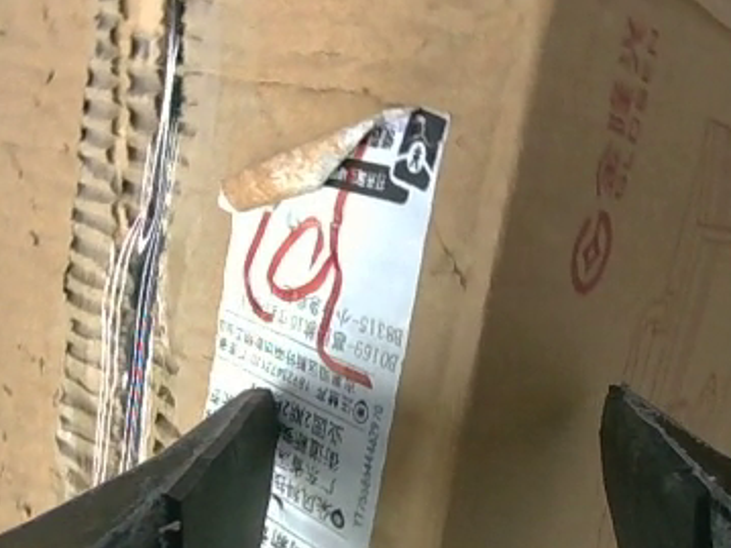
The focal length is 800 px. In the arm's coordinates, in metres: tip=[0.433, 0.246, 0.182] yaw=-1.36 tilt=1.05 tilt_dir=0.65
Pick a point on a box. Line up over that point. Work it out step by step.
Box: at (518, 131)
Spot straight below the gripper: (436, 408)
Gap right in the image ≈ 0.034 m
Gap up in the image ≈ 0.042 m
Image right, in the arm's axes = (cos(yaw), sin(yaw)) = (cos(-1.36), sin(-1.36)) = (0.209, -0.978)
Image up, in the arm's axes = (-sin(yaw), cos(yaw)) = (0.978, 0.209)
Move = gap right * image right + gap up * image up = 0.034 * (0.209, -0.978) + 0.042 * (0.978, 0.209) = (0.048, -0.024) m
Goal = tip + move = (0.433, 0.246) + (0.048, -0.024) = (0.481, 0.222) m
Length of the move = sqrt(0.048^2 + (-0.024)^2) = 0.054 m
Lined up before the move (within 0.02 m)? 0.054 >= 0.02, so no
